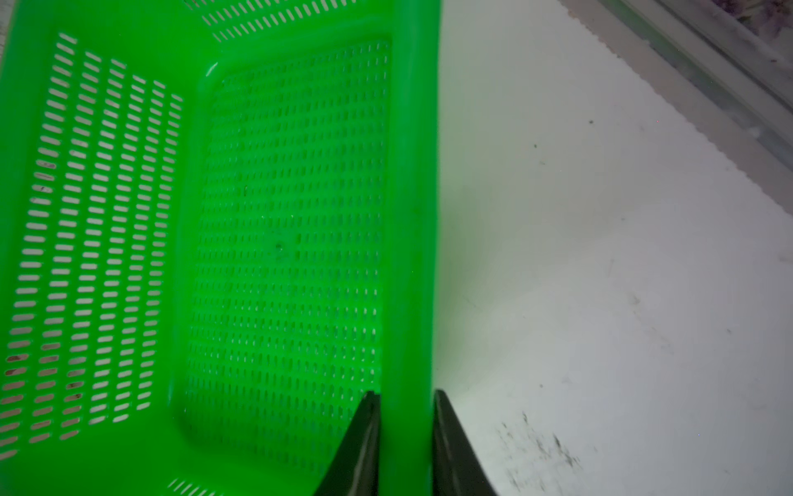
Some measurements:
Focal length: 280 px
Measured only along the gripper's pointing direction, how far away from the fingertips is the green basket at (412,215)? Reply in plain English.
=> Roughly 0.7 cm ahead of the tips.
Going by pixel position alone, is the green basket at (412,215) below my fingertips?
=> No.
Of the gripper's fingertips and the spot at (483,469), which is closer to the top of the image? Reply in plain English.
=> The gripper's fingertips are nearer the top of the image than the spot at (483,469).
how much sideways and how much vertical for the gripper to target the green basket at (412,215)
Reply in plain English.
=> Needs 0.3 cm right and 6.2 cm up to point at the green basket at (412,215).
